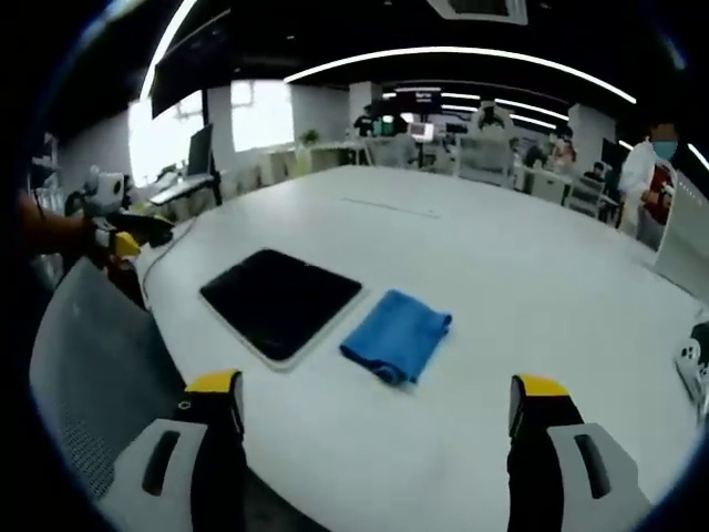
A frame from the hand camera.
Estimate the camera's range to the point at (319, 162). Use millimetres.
3879 mm
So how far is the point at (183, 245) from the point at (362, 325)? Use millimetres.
548 mm
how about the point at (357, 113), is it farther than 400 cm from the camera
Yes
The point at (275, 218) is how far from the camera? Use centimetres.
56.6 cm
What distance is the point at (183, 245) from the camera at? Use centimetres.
47.7 cm
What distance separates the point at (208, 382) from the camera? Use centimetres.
8.2 cm
